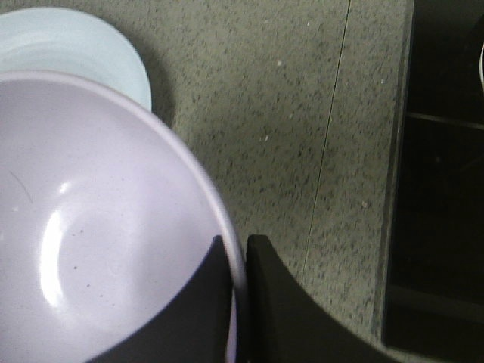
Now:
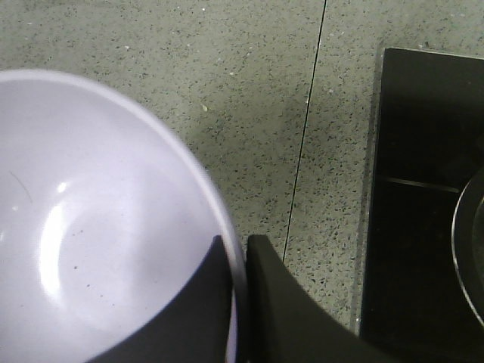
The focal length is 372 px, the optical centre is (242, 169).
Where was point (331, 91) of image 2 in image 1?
out of view
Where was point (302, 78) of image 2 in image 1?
out of view
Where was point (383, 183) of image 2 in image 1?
[421, 29]
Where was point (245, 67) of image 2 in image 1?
out of view
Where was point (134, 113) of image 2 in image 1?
moved
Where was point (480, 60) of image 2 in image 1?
out of view
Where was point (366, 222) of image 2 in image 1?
[406, 59]
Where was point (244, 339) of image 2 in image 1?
on the gripper
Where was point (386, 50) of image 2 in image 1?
out of view
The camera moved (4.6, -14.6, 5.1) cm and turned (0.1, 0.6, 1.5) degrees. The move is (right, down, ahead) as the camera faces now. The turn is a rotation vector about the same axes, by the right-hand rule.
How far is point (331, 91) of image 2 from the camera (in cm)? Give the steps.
In image 1: out of view, so can't triangulate
Depth ≈ 33.9 cm
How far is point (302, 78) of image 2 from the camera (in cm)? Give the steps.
In image 1: out of view, so can't triangulate
Depth ≈ 34.6 cm
